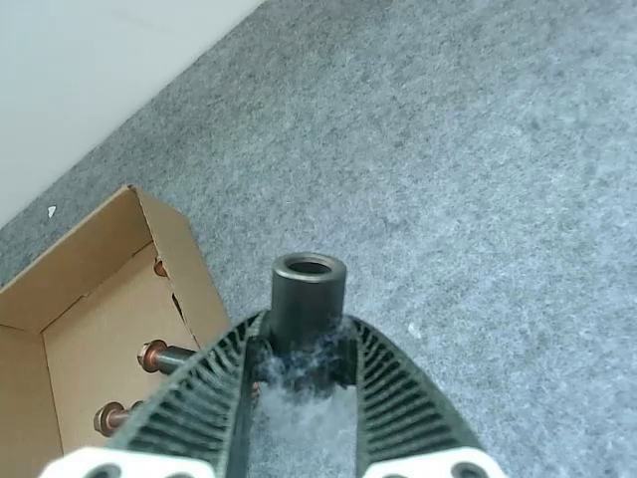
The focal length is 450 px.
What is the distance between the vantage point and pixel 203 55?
1.299 ft

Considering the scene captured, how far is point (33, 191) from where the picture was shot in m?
0.423

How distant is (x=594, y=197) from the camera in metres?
0.221

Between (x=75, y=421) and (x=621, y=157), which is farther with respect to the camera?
(x=75, y=421)

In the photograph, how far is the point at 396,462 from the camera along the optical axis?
0.250ft

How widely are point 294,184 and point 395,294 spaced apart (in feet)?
0.350

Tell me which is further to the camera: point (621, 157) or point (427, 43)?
point (427, 43)

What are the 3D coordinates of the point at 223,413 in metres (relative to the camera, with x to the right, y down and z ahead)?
(-0.021, 0.034, 0.088)

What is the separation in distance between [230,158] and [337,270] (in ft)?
0.809

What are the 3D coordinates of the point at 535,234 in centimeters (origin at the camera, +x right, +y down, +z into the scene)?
(10.4, -0.2, 22.7)

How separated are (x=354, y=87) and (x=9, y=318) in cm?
29.7

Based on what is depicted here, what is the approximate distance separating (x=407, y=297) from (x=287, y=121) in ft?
0.527

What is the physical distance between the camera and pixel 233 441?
3.32 inches

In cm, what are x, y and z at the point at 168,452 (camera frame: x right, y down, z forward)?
(-2.8, 3.7, 7.8)

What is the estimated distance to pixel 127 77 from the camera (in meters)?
0.383

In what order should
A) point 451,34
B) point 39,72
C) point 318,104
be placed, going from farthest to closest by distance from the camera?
point 39,72 → point 318,104 → point 451,34

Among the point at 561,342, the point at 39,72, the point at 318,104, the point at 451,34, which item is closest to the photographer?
the point at 561,342

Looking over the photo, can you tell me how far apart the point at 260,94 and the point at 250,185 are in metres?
0.080

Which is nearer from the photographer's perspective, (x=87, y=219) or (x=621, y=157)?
(x=621, y=157)

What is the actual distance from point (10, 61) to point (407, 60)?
11.52 inches

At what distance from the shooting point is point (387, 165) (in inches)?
10.91

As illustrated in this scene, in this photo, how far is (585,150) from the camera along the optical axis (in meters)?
0.231

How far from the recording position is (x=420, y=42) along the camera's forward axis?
0.300 metres
